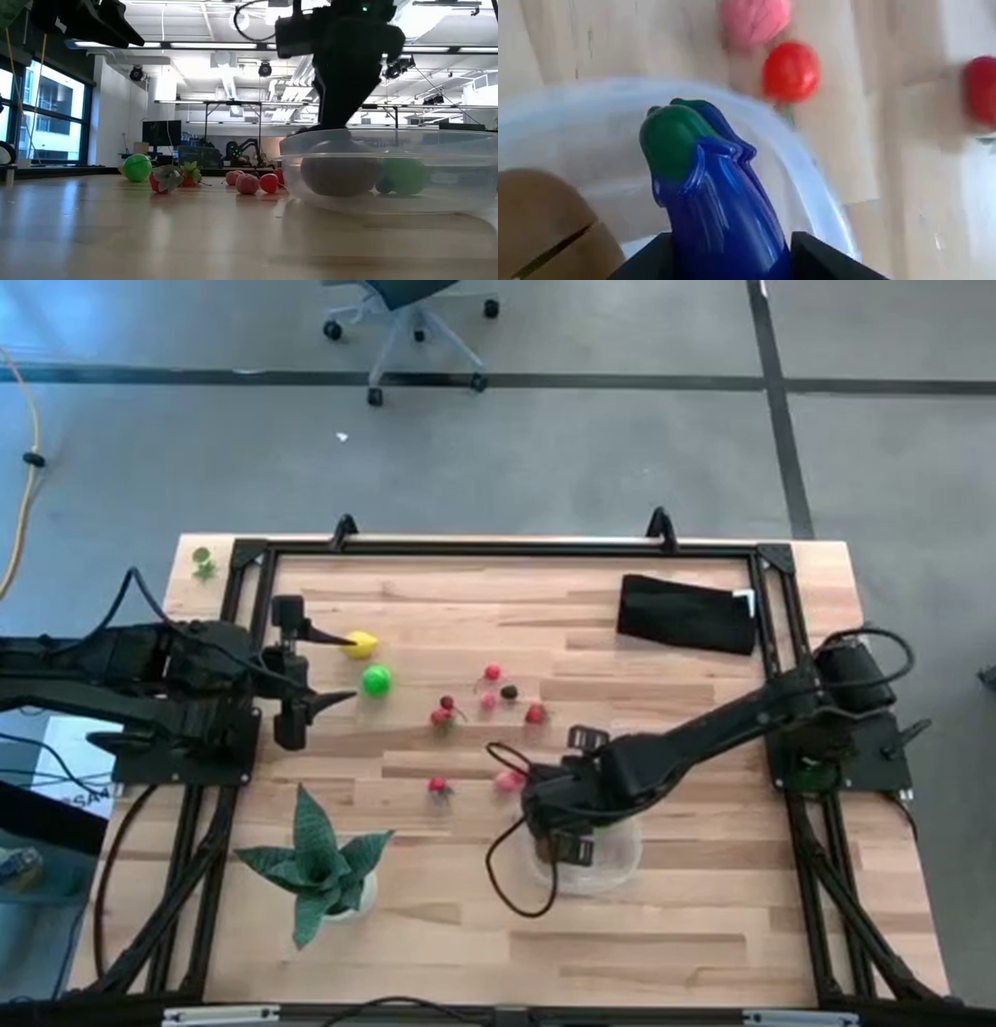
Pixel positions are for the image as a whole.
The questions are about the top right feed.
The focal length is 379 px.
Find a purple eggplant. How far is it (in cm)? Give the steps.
Location: (718, 241)
Edge pixels: (674, 242), (778, 220)
Size in the image = sqrt((778 - 674)**2 + (242 - 220)**2) = 106 px
Actual size ~ 2.6 cm
Distance = focal length * actual size / size in the image = 379 * 2.6 / 106 = 9.3 cm
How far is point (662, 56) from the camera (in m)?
0.160
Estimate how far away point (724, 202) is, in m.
0.089
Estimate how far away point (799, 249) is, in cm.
9.5
